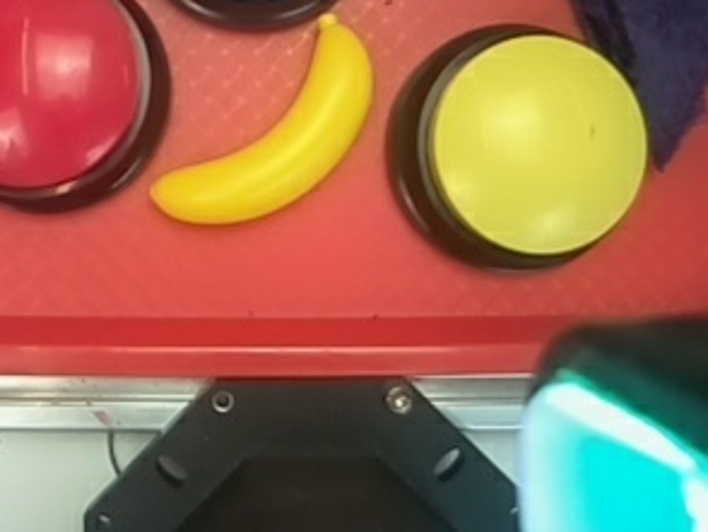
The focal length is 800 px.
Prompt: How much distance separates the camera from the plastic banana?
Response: Around 258 mm.

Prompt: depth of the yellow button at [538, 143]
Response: Its depth is about 253 mm.

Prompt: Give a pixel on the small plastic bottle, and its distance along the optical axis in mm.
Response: I'd need a view that shows the small plastic bottle, and this one doesn't.

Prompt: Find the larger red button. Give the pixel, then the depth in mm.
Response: [34, 75], 232 mm

